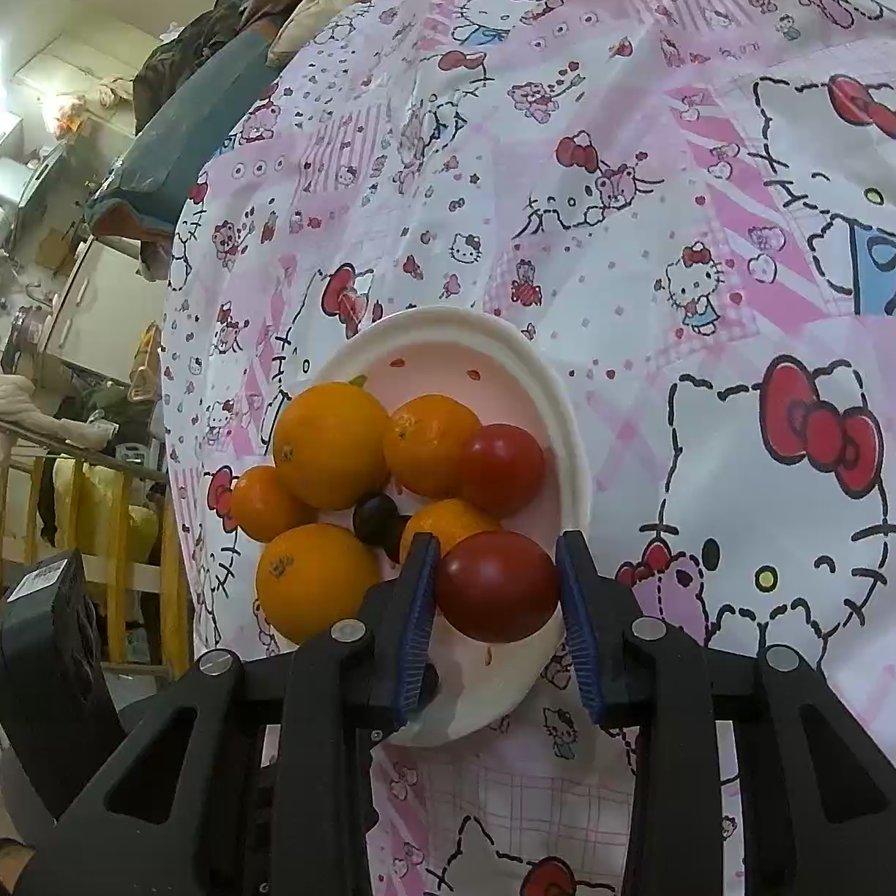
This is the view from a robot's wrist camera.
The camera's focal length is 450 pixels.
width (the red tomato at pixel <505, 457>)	2.9 centimetres
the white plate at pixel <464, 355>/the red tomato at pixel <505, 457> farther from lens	The white plate
